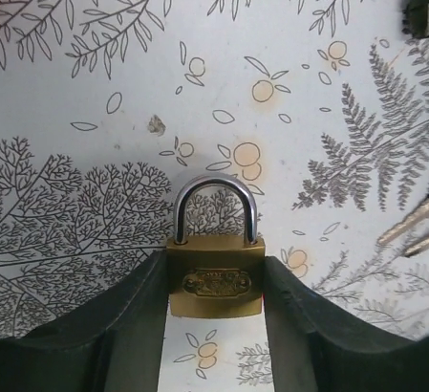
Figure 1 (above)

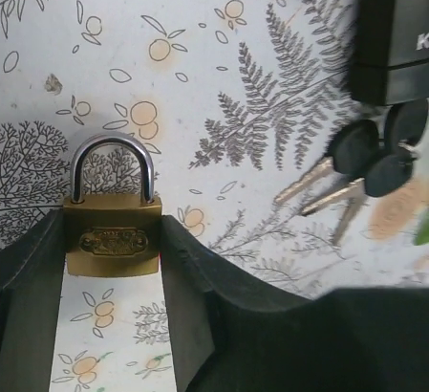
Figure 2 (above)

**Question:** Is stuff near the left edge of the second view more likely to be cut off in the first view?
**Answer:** no

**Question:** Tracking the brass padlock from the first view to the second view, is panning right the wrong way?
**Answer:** yes

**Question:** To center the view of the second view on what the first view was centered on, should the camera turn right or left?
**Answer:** left

